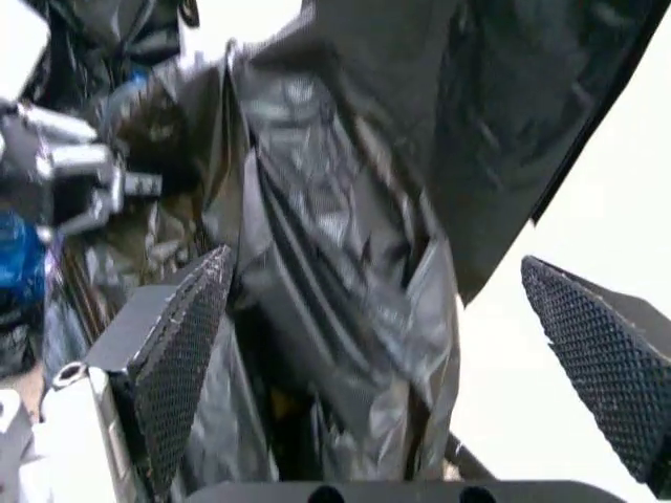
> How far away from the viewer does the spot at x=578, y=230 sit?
34.7 cm.
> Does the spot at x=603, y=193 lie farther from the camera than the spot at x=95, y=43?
No.
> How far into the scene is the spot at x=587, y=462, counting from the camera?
43.2 cm.
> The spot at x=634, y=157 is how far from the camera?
29.6 cm.
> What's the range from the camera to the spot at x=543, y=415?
45.0 cm.
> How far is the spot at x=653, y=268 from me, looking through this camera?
31.4 cm.
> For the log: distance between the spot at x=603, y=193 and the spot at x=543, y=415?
24.5 cm.
